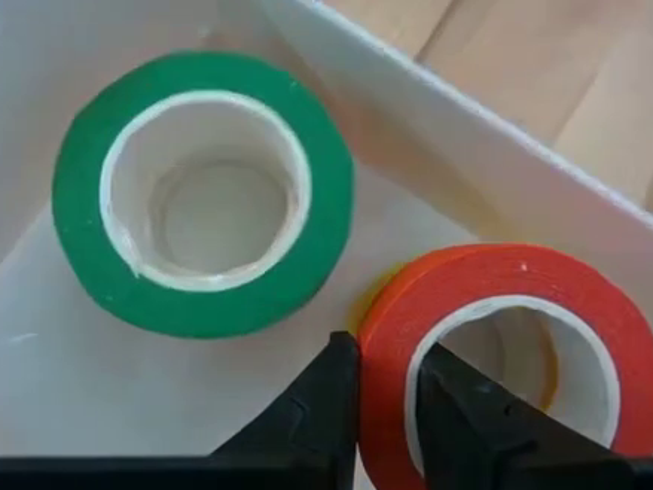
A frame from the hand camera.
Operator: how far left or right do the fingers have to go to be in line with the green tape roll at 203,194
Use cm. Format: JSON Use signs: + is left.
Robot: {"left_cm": 5.1}
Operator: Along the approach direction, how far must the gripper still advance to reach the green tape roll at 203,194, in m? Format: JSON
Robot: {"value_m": 0.047}
